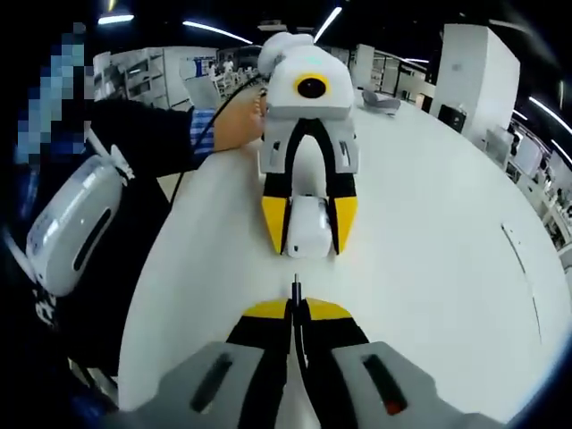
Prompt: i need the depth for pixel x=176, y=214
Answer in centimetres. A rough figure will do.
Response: The camera is 20 centimetres from pixel x=176, y=214.

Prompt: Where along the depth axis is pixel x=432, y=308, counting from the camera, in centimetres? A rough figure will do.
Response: 13 centimetres from the camera.

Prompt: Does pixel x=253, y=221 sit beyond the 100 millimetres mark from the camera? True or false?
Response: True.

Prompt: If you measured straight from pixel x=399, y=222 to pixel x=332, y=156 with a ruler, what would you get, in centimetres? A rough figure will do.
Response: Roughly 12 centimetres in a straight line.

